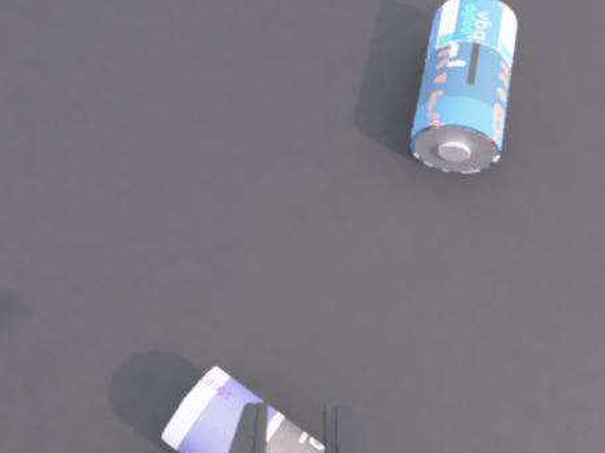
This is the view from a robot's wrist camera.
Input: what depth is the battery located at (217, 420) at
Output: 19.1 centimeters.
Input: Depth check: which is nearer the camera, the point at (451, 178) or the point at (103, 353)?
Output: The point at (103, 353).
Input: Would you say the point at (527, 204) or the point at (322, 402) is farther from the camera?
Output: The point at (527, 204).
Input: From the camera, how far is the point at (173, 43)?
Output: 27.0 centimeters.
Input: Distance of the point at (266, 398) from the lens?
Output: 22.1 centimeters.
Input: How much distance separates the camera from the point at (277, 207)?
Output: 24.8 centimeters.
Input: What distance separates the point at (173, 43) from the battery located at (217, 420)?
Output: 15.3 centimeters.
